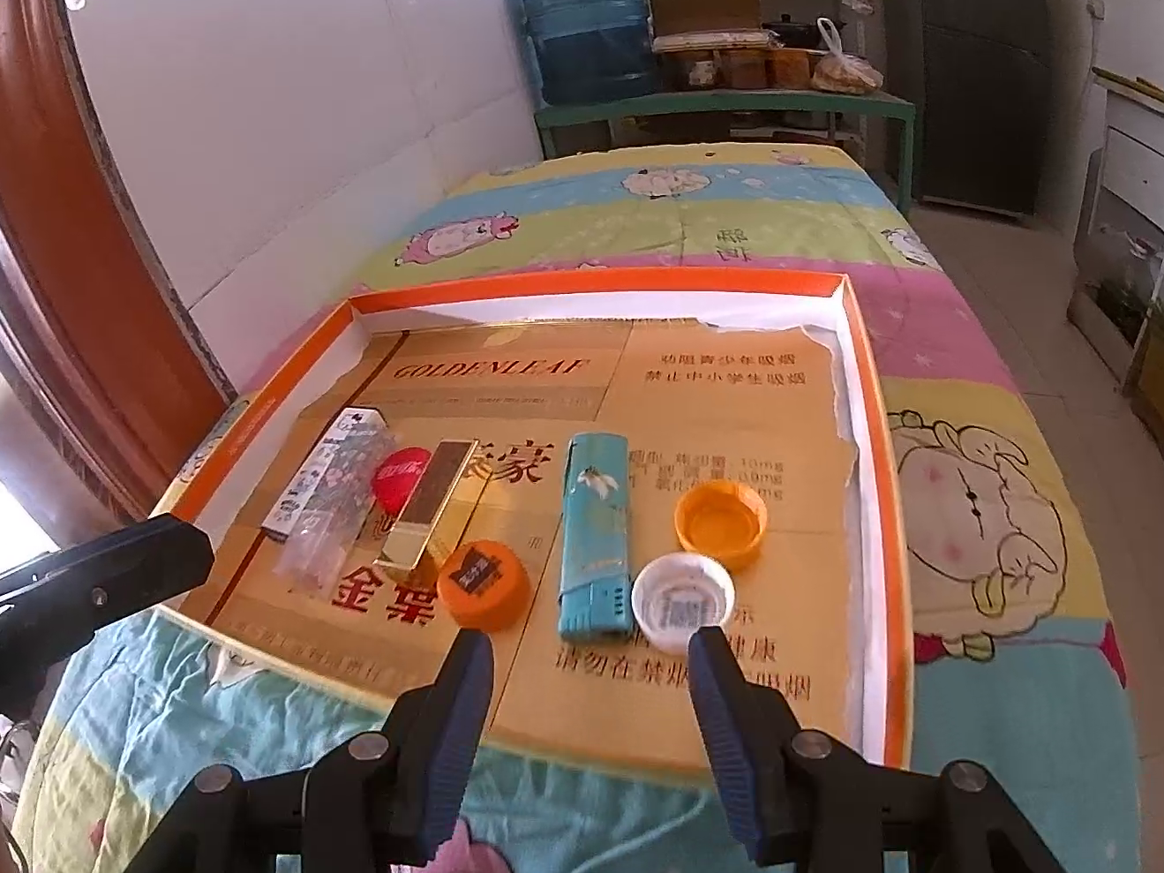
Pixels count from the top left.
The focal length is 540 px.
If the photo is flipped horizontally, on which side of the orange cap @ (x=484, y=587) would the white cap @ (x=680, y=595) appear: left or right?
left
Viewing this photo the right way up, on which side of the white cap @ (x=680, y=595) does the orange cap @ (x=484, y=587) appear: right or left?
left
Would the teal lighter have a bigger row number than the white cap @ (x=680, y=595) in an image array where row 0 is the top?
no
